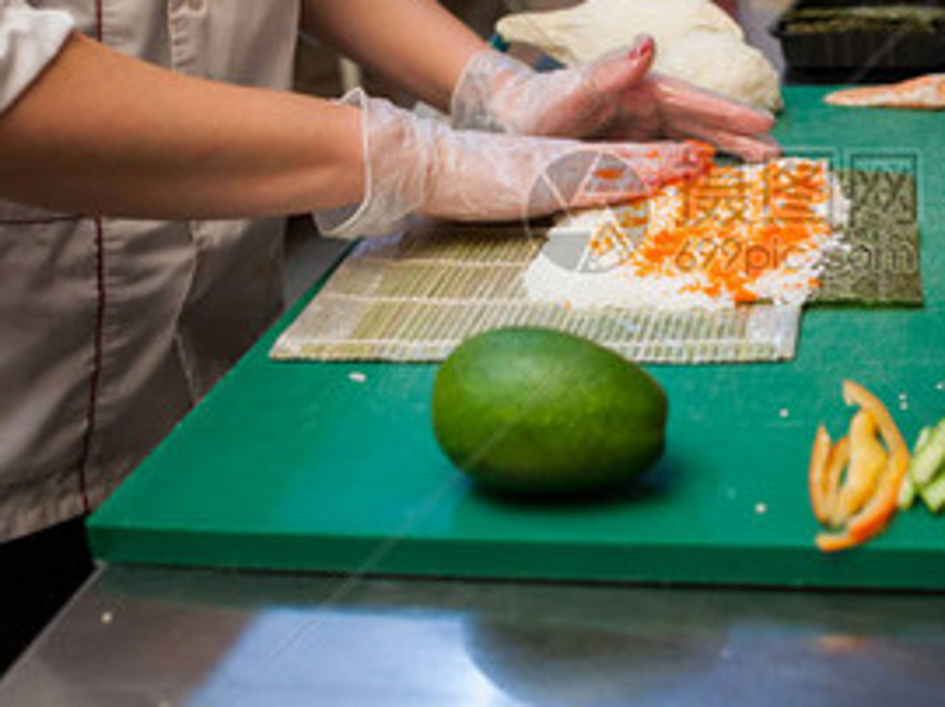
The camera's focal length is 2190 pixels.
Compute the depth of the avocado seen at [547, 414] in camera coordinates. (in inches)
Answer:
That's 36.0in.
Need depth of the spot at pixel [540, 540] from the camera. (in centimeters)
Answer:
It's about 91.4cm away.
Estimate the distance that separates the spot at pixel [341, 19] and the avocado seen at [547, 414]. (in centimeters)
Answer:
approx 53.3cm
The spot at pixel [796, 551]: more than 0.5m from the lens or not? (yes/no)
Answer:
yes
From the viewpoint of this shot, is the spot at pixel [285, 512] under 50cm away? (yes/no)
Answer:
no
